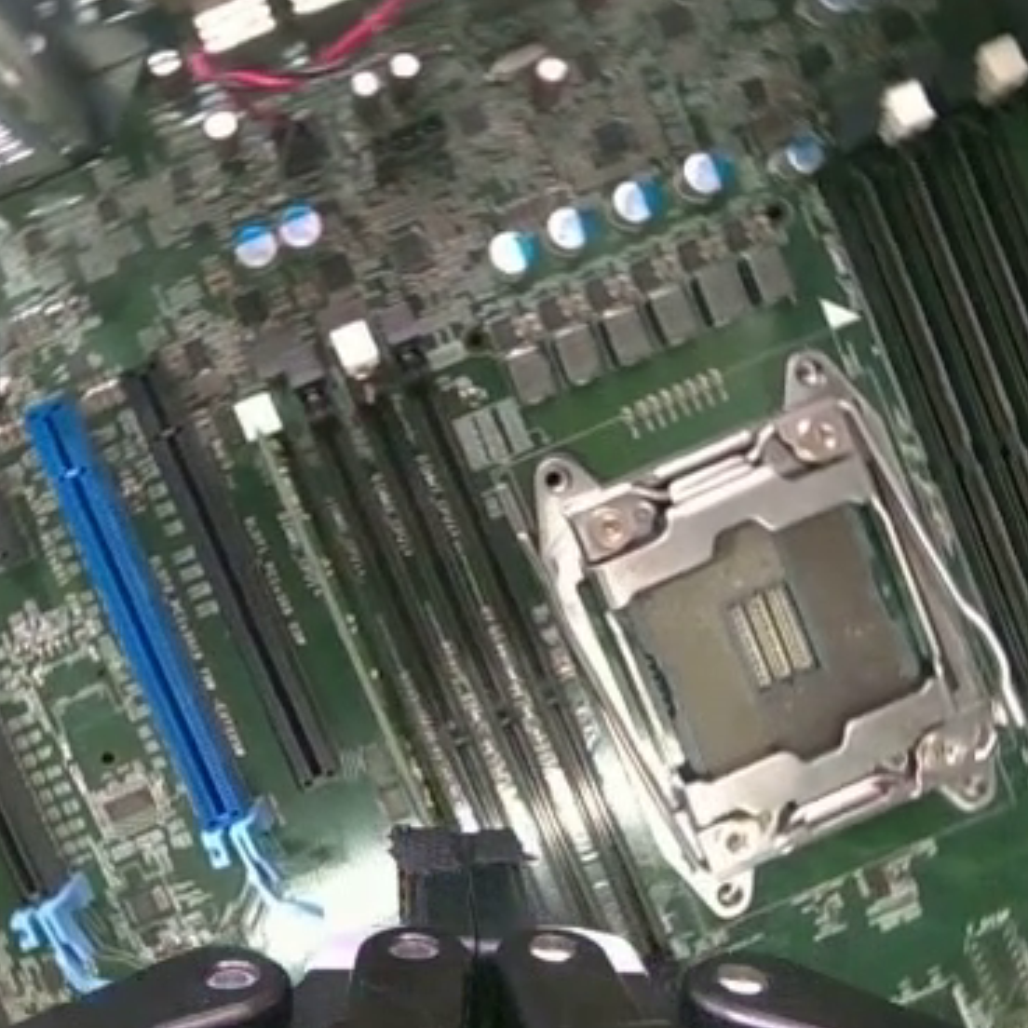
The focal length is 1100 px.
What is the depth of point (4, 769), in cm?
22.2
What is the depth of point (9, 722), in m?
0.225
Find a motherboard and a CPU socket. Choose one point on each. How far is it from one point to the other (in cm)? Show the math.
Motherboard: at (579, 426), depth ≈ 22.4 cm
CPU socket: at (772, 624), depth ≈ 22.6 cm
Offset in the image plane ≈ 5.7 cm
Depth offset = 22.6 - 22.4 = 0.2 cm
Total distance = √(offset in the image plane² + depth offset²) = √(5.7² + 0.2²) = 5.7 cm
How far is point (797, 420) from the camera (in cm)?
22.0
